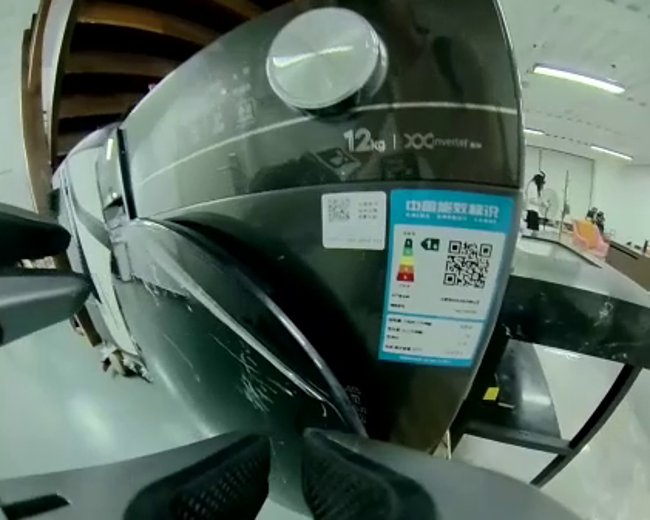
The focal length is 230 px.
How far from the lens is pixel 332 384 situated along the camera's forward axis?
0.13 metres

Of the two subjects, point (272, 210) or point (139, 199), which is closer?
point (272, 210)

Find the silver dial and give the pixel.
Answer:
(328,57)

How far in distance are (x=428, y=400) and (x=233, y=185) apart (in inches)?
9.22

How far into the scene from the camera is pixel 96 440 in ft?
1.74

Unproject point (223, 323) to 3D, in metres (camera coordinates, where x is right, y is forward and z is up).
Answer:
(-0.073, 0.151, -0.044)

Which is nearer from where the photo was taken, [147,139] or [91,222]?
[147,139]

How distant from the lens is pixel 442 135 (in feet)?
0.41

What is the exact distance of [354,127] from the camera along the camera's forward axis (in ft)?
0.46

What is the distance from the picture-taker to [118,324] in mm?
658

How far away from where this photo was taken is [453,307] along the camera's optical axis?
0.14 meters

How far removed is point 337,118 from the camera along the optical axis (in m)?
0.14

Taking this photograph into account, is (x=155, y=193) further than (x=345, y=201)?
Yes

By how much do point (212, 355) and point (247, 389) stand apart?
44mm

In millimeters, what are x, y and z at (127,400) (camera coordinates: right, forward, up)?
(-975, 753, -660)

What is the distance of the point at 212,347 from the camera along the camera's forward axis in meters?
0.17

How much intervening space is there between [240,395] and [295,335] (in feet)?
0.32

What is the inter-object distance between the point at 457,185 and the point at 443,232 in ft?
0.09
